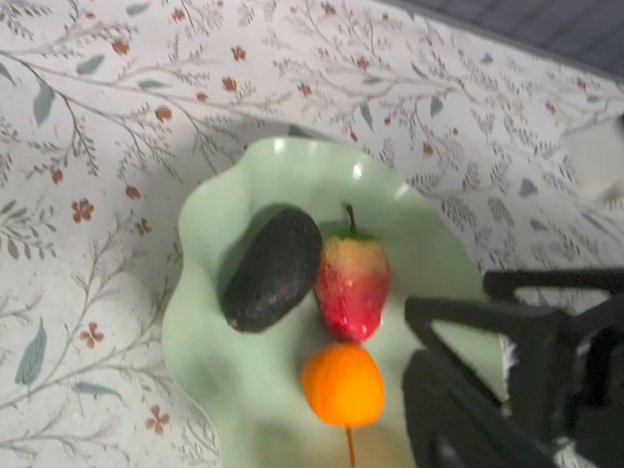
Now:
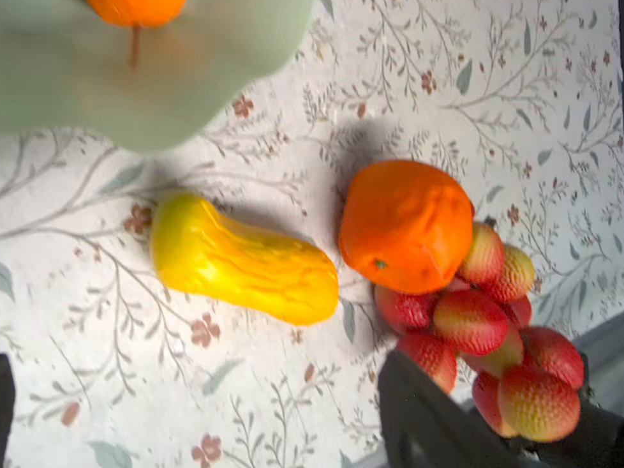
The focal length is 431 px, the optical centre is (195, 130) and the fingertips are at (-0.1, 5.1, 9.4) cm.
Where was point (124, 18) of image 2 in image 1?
[339, 421]
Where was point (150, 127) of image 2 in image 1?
out of view
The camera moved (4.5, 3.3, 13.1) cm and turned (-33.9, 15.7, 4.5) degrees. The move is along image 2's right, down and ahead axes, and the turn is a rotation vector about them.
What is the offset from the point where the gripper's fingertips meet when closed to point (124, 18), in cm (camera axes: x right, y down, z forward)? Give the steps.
Same point in image 1: (339, 421)
Lens distortion: small, but non-square pixels can throw off triangulation
Depth ≈ 19.7 cm
Right of the camera ≈ -3.3 cm
Down from the camera ≈ -4.8 cm
From the fingertips = (right, down, depth) − fingertips = (-3.3, -4.8, 19.7) − (-0.1, 5.1, 9.4) = (-3.2, -9.9, 10.3) cm
Between the fingers? no
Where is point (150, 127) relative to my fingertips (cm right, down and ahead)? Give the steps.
Same point in image 1: out of view, so can't triangulate
Depth ≈ 16.7 cm
Right of the camera = (x − centre x) × depth / focal length = (150 − 195) × 16.7 / 431 = -1.7 cm
Down from the camera = (y − centre y) × depth / focal length = (127 − 130) × 16.7 / 431 = -0.1 cm
From the fingertips = (right, down, depth) − fingertips = (-1.7, -0.1, 16.7) − (-0.1, 5.1, 9.4) = (-1.6, -5.2, 7.3) cm
Between the fingers? no
